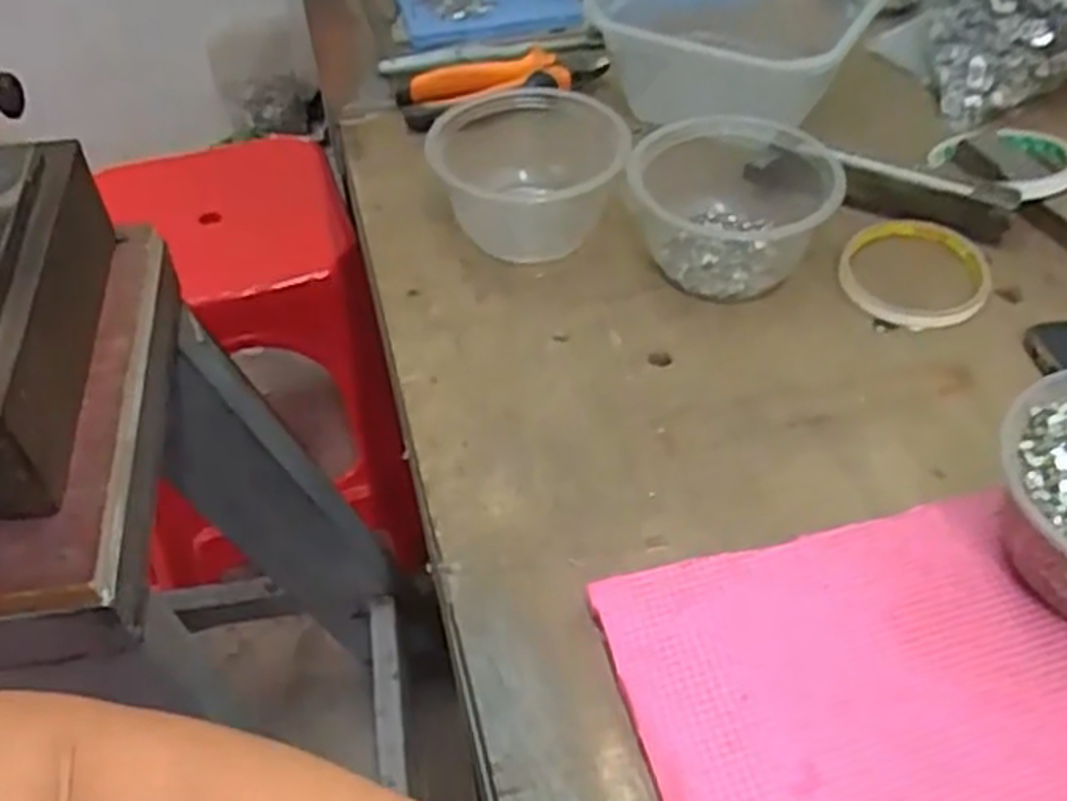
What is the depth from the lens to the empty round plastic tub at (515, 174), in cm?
60.6
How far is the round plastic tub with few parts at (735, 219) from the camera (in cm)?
58.8
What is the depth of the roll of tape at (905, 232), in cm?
58.2
